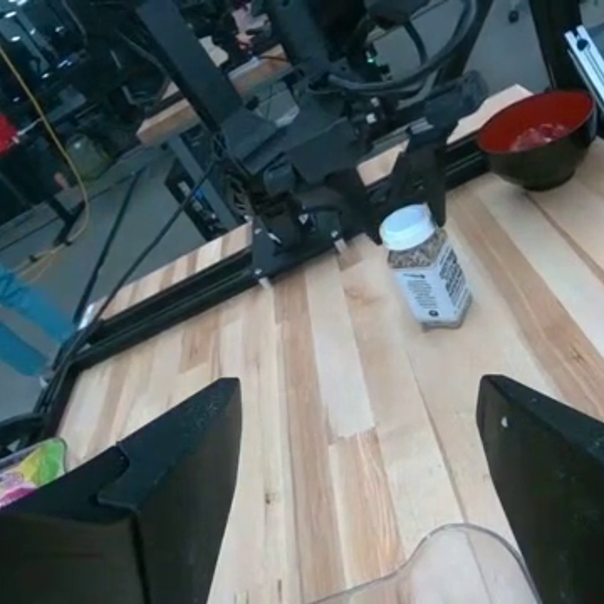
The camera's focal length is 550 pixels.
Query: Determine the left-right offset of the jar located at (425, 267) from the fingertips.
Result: 0.076m right
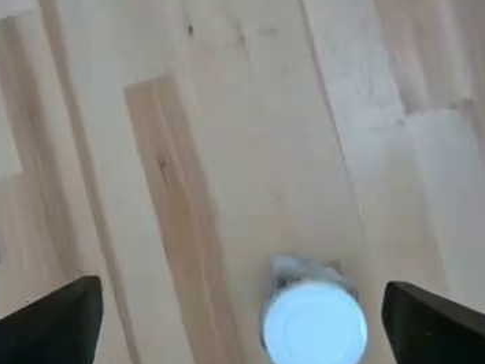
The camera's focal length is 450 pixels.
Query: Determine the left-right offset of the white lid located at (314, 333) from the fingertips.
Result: 0.036m right
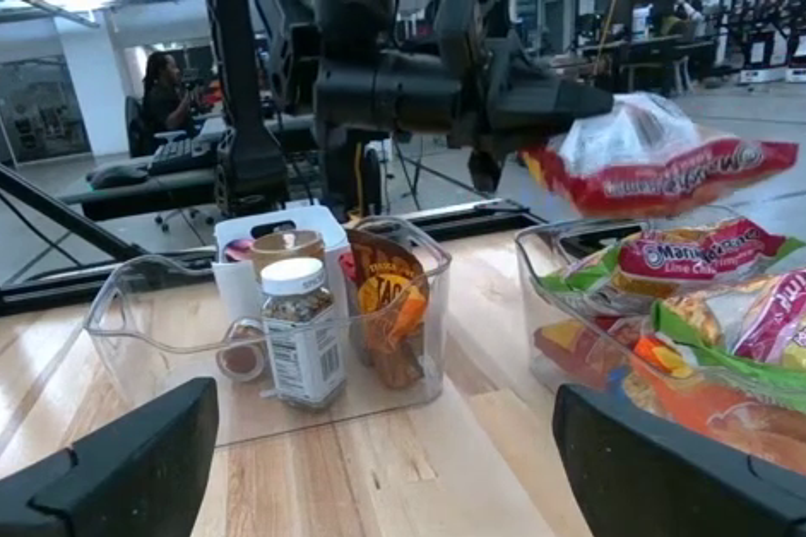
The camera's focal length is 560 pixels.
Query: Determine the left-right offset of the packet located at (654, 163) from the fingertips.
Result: 0.169m right
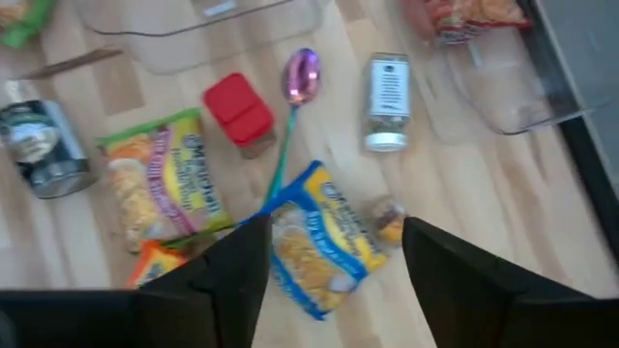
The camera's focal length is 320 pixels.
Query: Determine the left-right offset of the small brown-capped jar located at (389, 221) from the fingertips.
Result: 0.074m right
